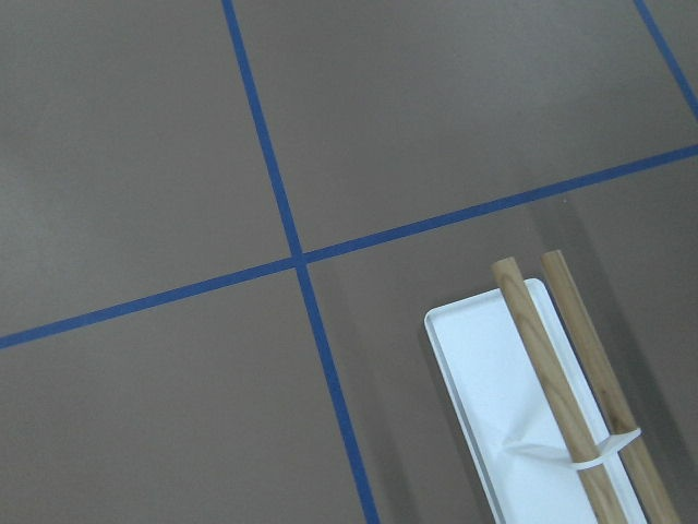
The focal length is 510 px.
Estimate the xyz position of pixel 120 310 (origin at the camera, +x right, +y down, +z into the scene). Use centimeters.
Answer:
(-19.4, 3.9, 43.1)

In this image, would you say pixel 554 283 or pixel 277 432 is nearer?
pixel 554 283

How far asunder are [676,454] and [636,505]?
0.174ft

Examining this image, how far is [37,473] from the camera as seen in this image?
0.397 metres

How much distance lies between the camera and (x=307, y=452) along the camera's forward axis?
1.311ft

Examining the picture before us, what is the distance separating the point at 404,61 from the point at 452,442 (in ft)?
1.153

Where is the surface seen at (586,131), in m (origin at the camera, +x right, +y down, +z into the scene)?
(0.220, -0.124, 0.472)

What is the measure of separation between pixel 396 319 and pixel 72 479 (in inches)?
11.25

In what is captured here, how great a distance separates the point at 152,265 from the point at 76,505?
196mm

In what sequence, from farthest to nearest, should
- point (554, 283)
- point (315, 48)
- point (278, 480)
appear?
point (315, 48) > point (278, 480) > point (554, 283)

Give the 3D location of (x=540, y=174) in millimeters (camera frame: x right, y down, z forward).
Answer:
(173, -83, 461)

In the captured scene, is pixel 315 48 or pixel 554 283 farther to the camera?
pixel 315 48

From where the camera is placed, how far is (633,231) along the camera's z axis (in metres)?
0.446

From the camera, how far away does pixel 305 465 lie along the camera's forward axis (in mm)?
397

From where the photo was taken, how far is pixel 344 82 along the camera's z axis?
1.599 ft

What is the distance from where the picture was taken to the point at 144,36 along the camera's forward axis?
503mm

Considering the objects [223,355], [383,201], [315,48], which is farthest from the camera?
[315,48]

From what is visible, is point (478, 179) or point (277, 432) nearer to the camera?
point (277, 432)

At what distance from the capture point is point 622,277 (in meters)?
0.435

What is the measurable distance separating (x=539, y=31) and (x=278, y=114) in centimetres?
27.1

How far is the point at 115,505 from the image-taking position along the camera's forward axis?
39.0 cm

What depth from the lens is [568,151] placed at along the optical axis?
0.467 m

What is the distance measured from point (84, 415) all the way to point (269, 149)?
0.902 ft
